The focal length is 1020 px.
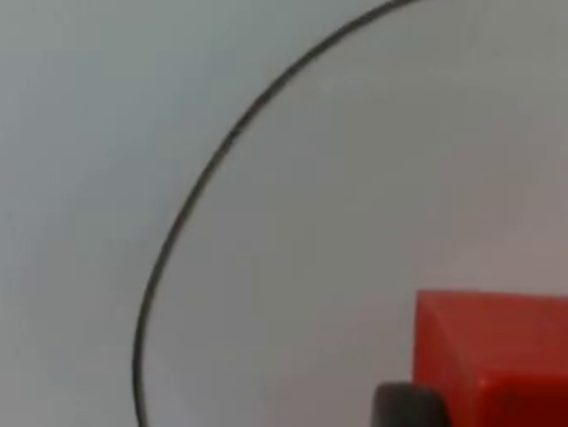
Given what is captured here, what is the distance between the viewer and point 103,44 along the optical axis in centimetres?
14.9

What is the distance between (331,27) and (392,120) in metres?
0.016

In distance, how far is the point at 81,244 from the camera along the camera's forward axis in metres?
0.150

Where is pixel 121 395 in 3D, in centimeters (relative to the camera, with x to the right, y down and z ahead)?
(-2.4, 2.7, 15.1)

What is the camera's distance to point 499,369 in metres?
0.097

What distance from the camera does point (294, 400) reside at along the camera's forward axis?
15.0 cm

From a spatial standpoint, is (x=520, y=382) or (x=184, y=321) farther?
(x=184, y=321)

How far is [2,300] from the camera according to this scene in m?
0.152

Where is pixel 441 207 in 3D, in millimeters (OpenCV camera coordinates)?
(22, -1, 146)

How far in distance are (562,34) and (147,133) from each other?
6.1 cm

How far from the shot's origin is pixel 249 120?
0.148 m

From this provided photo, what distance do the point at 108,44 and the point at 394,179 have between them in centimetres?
4.6

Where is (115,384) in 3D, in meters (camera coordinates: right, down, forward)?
(-0.025, 0.025, 0.151)

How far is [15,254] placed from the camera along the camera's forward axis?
0.151 metres

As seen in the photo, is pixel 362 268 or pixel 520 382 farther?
pixel 362 268

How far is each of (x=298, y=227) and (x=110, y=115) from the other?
1.26 inches

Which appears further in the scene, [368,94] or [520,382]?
[368,94]

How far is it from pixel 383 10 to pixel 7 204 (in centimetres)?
6.2

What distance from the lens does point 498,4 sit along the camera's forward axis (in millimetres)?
144

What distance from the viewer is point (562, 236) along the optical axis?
0.145 m

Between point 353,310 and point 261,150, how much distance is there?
0.087 feet
